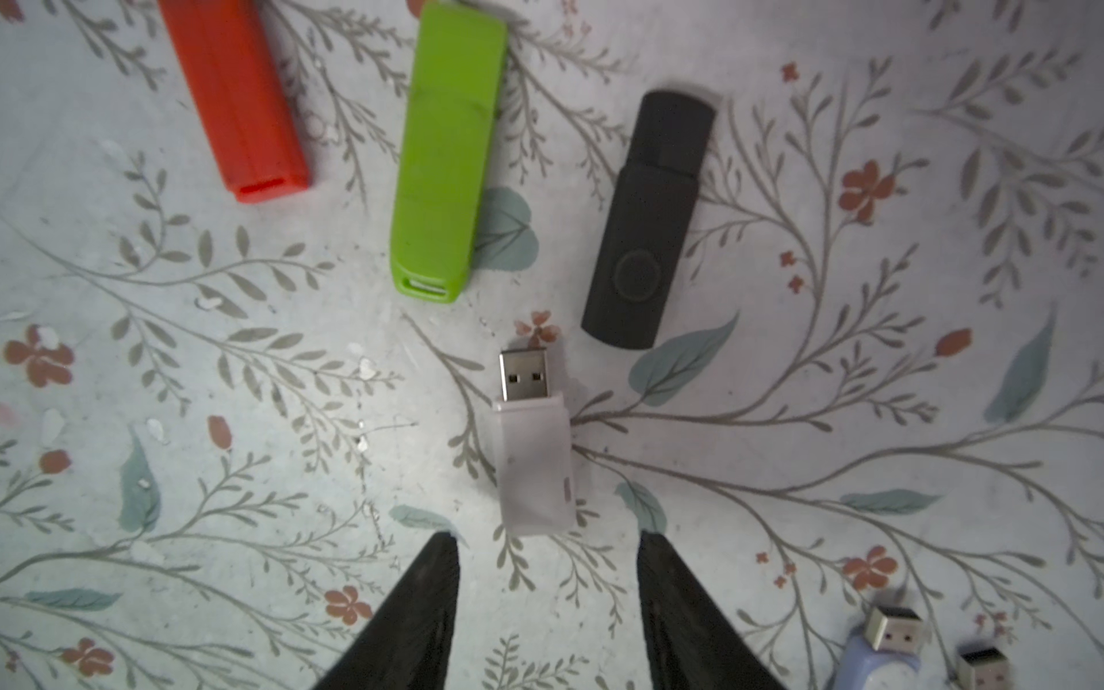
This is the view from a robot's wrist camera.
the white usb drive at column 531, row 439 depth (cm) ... 10.1
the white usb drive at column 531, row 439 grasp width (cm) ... 2.0
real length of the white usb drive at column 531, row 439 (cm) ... 4.9
